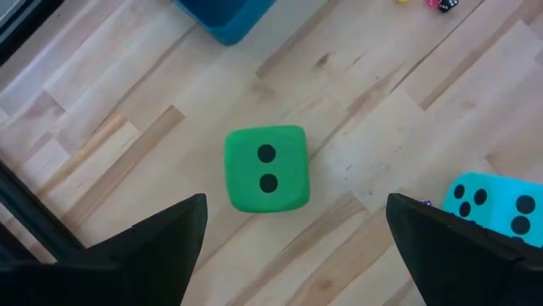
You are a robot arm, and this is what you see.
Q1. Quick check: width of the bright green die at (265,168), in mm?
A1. 77 mm

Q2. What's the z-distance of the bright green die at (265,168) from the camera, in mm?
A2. 252 mm

